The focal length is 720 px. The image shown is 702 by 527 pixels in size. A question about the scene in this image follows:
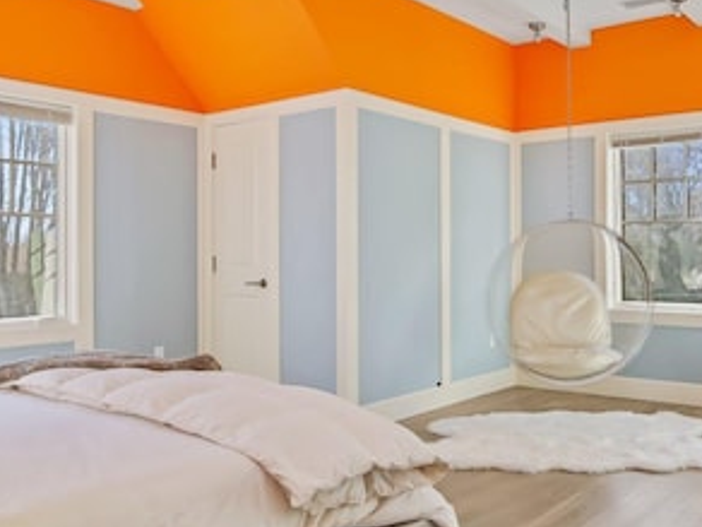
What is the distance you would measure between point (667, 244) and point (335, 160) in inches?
96.3

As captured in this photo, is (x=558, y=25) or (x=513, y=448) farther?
(x=558, y=25)

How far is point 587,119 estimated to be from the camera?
5.35m

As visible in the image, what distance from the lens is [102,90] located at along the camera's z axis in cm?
492

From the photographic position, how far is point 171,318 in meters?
5.22

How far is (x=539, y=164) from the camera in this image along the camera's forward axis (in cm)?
567

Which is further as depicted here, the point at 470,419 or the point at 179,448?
the point at 470,419

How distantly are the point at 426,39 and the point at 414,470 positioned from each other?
3.58 m

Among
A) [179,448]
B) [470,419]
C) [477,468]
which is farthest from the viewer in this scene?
[470,419]

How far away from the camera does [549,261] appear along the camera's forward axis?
4.47m

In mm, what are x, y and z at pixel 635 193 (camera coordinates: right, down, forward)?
(2134, -524, 5118)

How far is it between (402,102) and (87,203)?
206 cm

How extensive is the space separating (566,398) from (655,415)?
2.69 feet

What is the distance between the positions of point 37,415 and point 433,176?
3293 millimetres

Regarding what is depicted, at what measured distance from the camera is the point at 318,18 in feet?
14.1

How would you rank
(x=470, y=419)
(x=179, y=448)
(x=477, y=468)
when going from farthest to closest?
(x=470, y=419)
(x=477, y=468)
(x=179, y=448)

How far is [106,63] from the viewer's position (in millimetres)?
4955

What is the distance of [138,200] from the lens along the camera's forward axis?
5089 mm

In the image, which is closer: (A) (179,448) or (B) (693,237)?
(A) (179,448)

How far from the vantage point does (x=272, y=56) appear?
471 cm

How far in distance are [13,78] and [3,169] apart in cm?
53

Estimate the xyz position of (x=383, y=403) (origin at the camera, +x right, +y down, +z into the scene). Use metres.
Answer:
(0.24, 0.90, 4.73)

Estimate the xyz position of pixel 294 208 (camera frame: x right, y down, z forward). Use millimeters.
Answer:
(-329, -360, 4842)
